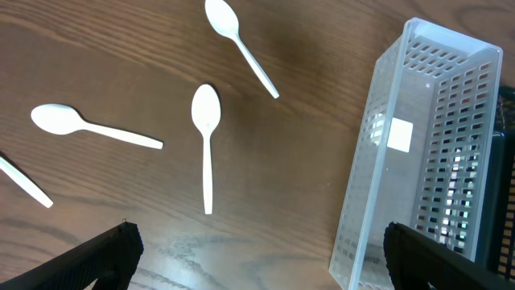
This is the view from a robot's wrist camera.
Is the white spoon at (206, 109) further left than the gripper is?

Yep.

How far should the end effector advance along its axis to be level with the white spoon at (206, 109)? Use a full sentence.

Counting only the direction the gripper points, the white spoon at (206, 109) is ahead of the jaw tips by 26.4 centimeters.

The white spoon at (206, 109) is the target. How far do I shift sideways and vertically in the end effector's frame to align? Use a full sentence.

The in-plane displacement from the gripper axis to the white spoon at (206, 109) amounts to 7.1 centimeters left and 3.9 centimeters down.

